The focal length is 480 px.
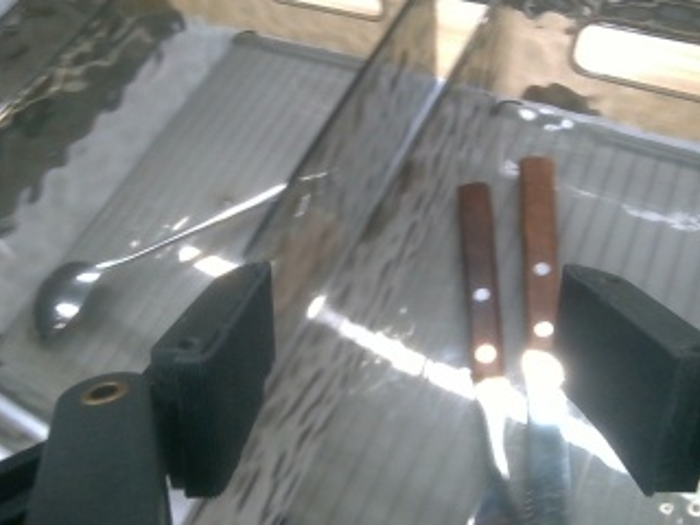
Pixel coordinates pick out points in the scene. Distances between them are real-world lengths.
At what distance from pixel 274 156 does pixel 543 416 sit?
197mm

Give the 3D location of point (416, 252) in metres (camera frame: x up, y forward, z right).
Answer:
(0.005, 0.226, 0.032)

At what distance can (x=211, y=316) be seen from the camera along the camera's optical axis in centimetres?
7.9

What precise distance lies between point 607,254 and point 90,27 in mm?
282

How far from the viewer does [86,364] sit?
9.47 inches

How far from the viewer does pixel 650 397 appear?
70 mm

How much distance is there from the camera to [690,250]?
213 mm

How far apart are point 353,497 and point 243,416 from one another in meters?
0.13

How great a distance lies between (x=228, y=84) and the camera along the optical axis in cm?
31.4

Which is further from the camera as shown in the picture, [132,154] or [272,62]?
[272,62]

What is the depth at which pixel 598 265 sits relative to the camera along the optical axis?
0.714 ft

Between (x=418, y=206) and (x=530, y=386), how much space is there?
0.294ft

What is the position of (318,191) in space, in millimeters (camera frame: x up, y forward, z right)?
(29, 193, -12)

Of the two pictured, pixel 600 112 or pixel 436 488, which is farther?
pixel 600 112

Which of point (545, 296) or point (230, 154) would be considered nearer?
point (545, 296)

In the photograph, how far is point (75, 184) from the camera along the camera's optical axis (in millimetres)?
267

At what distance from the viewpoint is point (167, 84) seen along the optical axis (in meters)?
0.30

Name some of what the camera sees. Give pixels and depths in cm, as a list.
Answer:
- spoon (64, 298): 25.2 cm
